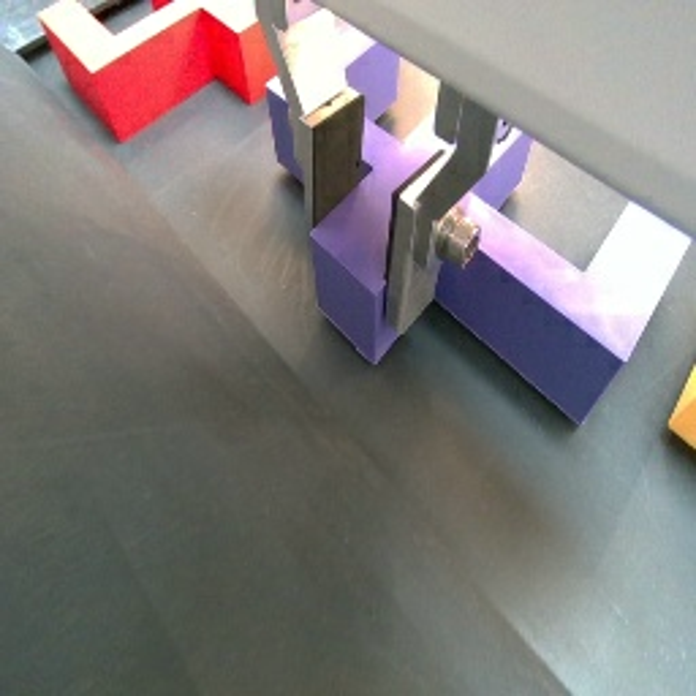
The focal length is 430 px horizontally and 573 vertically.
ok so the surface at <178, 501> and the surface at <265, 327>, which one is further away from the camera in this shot The surface at <265, 327>
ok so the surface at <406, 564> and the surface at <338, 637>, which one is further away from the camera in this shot The surface at <406, 564>
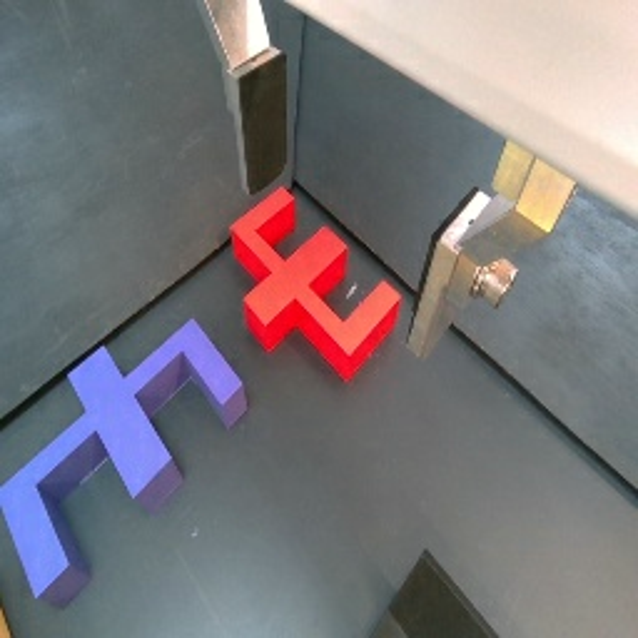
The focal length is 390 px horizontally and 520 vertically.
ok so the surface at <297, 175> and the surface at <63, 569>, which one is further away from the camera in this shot The surface at <297, 175>
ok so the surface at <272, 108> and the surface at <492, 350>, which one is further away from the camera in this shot The surface at <492, 350>
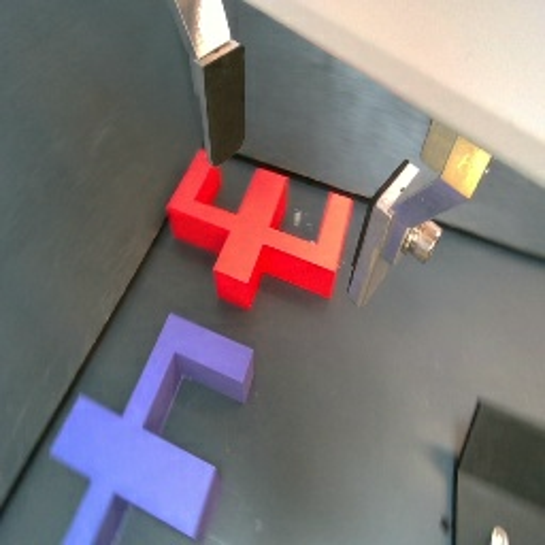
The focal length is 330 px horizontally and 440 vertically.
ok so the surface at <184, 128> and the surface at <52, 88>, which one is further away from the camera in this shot The surface at <184, 128>
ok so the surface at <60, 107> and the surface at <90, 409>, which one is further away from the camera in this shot The surface at <60, 107>
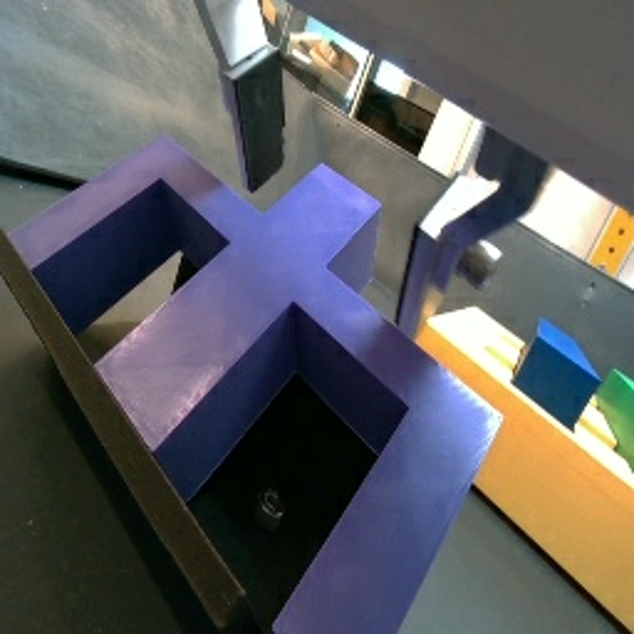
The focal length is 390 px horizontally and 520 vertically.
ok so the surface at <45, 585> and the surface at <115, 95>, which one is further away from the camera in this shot The surface at <115, 95>
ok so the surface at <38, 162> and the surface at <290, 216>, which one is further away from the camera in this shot The surface at <38, 162>
